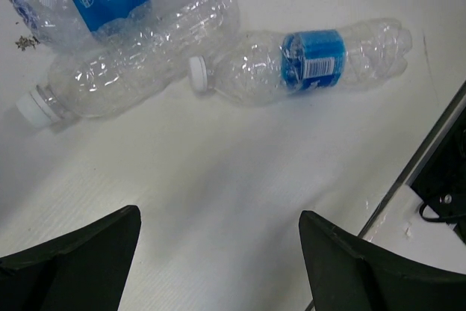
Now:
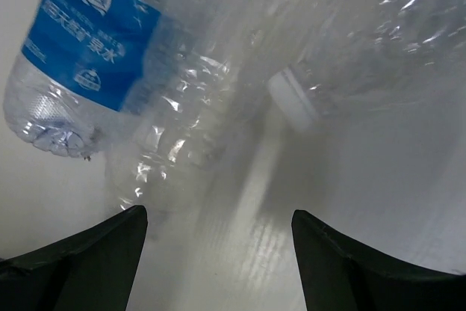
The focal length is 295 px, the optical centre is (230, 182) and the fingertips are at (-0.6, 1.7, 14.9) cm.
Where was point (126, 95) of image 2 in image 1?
[105, 23]
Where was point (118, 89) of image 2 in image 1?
[102, 17]
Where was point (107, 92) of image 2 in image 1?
[93, 13]
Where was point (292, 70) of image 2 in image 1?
[203, 59]
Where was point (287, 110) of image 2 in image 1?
[195, 75]
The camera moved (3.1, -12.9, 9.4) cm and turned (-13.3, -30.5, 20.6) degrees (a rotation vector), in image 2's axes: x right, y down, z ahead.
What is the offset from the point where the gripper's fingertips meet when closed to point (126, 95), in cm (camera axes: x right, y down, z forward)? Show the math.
In image 1: (105, 23)
Lens distortion: small
Without the rotation = (105, 23) rotated by (13.3, 30.5, -20.6) degrees = (201, -20)
Disparity in y = -20 - 95 = -115 px
Pixels from centre = -20 - 182 = -202 px
Depth = (focal length * move down - pixels from centre * move ahead) / disparity = (295 * (-12.9) - (-202) * 9.4) / (-115) = (-3805.5 - (-1898.8)) / (-115) = -1906.7 / (-115) = 16.6 cm
Right of the camera = (x - centre x) * depth / focal length = (126 - 230) * 16.6 / 295 = -5.9 cm
Down from the camera = (y - centre y) * depth / focal length = (95 - 182) * 16.6 / 295 = -4.9 cm
Offset = (right, down, depth) - fingertips = (-5.9, -4.9, 16.6) - (-0.6, 1.7, 14.9) = (-5.3, -6.6, 1.7) cm
Between the fingers? no
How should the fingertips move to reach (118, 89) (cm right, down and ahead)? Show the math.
In image 1: (102, 17)
Lens distortion: small
Without the rotation = (102, 17) rotated by (13.3, 30.5, -20.6) degrees = (196, -24)
Disparity in y = -24 - 89 = -113 px
Pixels from centre = -24 - 182 = -206 px
Depth = (focal length * move down - pixels from centre * move ahead) / disparity = (295 * (-12.9) - (-206) * 9.4) / (-113) = (-3805.5 - (-1936.4)) / (-113) = -1869.1 / (-113) = 16.5 cm
Right of the camera = (x - centre x) * depth / focal length = (118 - 230) * 16.5 / 295 = -6.3 cm
Down from the camera = (y - centre y) * depth / focal length = (89 - 182) * 16.5 / 295 = -5.2 cm
Offset = (right, down, depth) - fingertips = (-6.3, -5.2, 16.5) - (-0.6, 1.7, 14.9) = (-5.7, -6.9, 1.6) cm
Between the fingers? no
